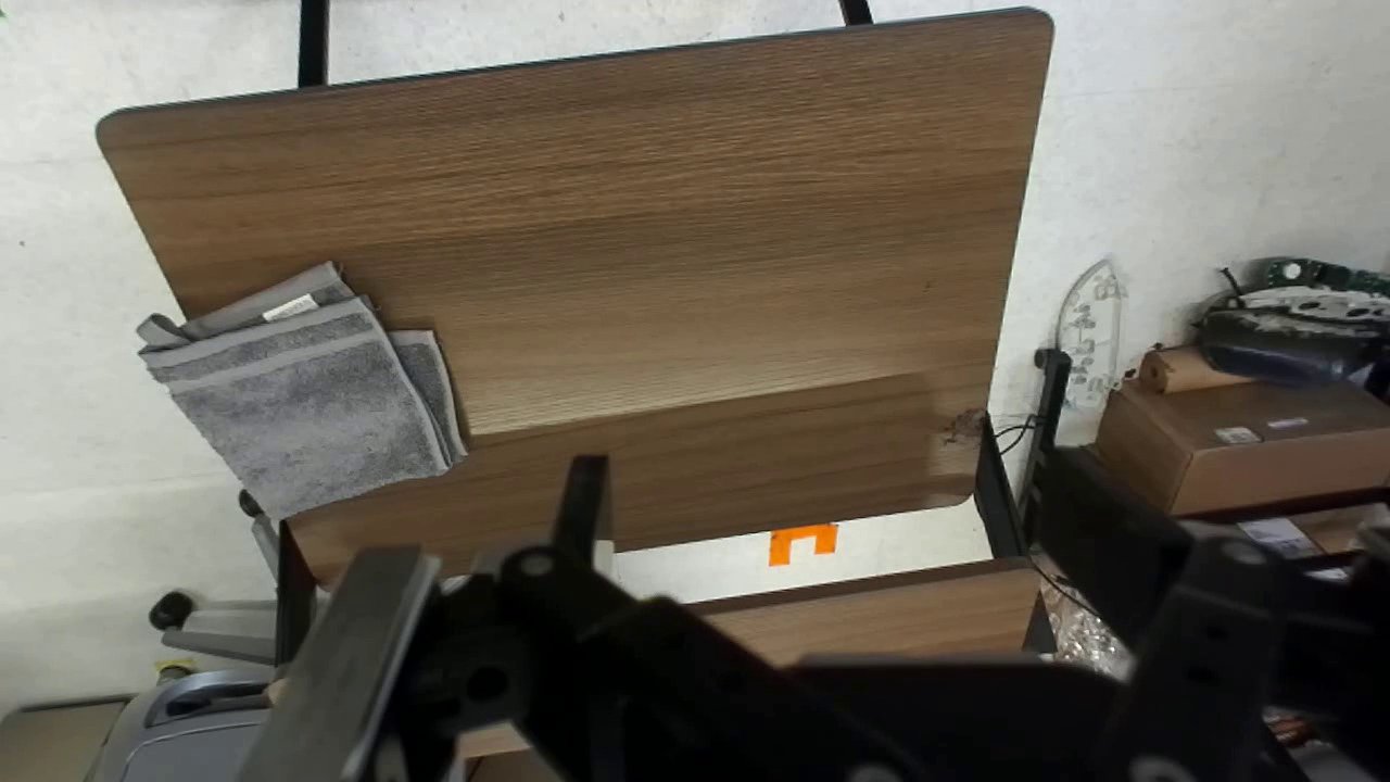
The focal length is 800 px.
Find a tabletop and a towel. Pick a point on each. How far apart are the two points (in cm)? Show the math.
Tabletop: pixel (674, 218), depth ≈ 55.3 cm
Towel: pixel (305, 407), depth ≈ 58.4 cm
Offset across the image ≈ 30.2 cm
Depth offset = 58.4 − 55.3 = 3.1 cm
Total distance = √(offset across the image² + depth offset²) = √(30.2² + 3.1²) = 30.4 cm
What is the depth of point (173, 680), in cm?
142.7
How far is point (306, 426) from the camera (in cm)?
59.1
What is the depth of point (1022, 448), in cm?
144.4
